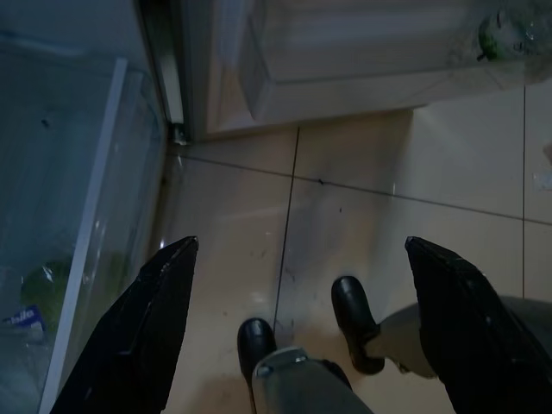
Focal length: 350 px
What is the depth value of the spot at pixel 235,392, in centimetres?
62.9 centimetres
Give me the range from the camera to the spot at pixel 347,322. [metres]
0.647 metres
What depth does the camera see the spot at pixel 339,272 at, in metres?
0.699 metres
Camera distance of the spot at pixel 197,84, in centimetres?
39.5 centimetres
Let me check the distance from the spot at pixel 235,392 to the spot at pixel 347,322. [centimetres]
24.1 centimetres
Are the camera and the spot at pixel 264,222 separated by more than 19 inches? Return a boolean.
true
